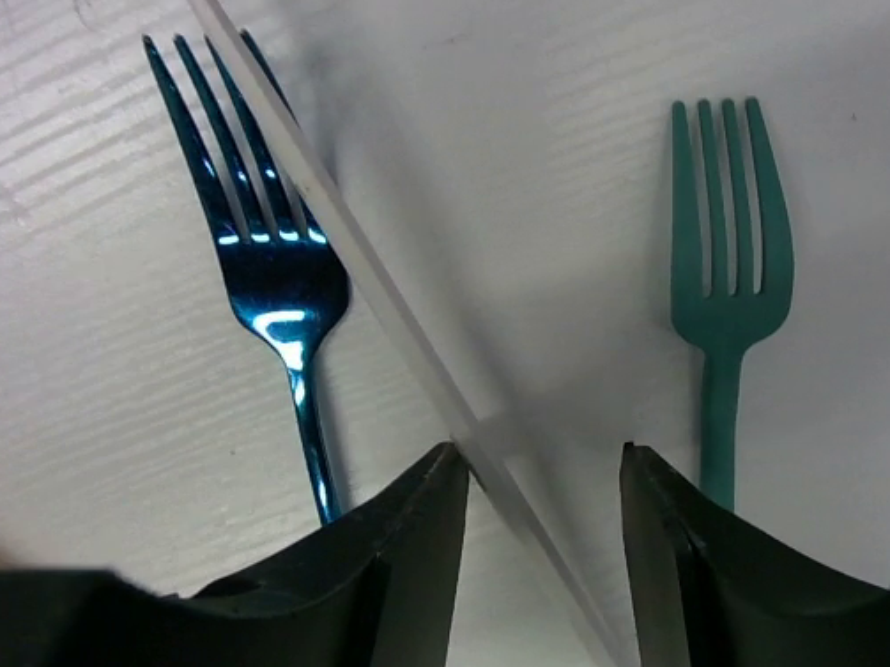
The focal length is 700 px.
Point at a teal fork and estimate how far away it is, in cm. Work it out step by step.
Location: (729, 315)
Edge pixels: (671, 305), (790, 305)
Span in the image = 790 − 671 = 119 px
Physical span ≈ 2.3 cm
Distance from the camera = focal length × physical span / span in the image = 700 × 2.3 / 119 = 13.5 cm
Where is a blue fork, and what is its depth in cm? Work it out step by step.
Location: (285, 276)
Edge pixels: (225, 284), (326, 242)
Span in the image = √((326 − 225)² + (284 − 242)²) = 109 px
Physical span ≈ 2.1 cm
Distance from the camera = focal length × physical span / span in the image = 700 × 2.1 / 109 = 13.5 cm
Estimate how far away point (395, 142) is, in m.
0.13
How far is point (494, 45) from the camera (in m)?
0.12
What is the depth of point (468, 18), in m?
0.12
